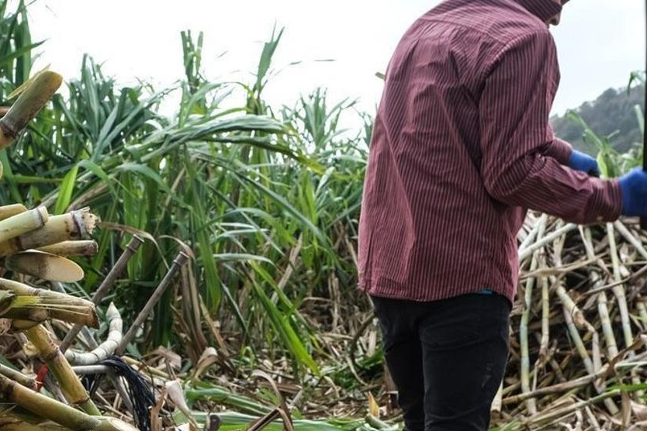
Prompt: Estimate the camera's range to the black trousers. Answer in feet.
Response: around 11.0 ft

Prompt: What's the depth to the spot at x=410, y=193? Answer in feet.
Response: around 11.2 ft

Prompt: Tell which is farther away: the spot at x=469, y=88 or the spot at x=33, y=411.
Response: the spot at x=469, y=88

